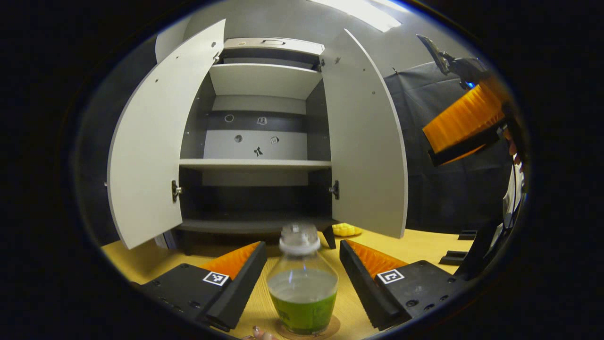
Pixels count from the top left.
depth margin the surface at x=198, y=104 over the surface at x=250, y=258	0.317m
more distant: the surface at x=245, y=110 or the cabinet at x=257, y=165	the surface at x=245, y=110
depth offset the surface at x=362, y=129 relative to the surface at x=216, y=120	-0.282m
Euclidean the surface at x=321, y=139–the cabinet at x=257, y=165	0.284m
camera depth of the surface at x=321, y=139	0.565m
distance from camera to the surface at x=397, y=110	0.929m
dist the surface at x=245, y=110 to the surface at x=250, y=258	0.730m
